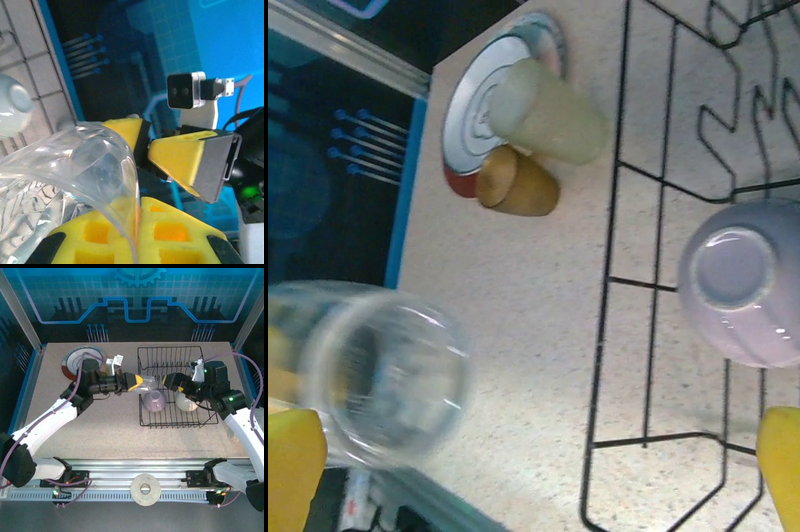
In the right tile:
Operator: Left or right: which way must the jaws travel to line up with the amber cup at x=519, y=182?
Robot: left
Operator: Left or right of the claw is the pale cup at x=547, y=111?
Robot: right
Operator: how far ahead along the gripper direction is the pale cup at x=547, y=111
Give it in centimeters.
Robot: 36.0cm
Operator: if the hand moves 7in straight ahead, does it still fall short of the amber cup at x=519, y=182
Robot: yes
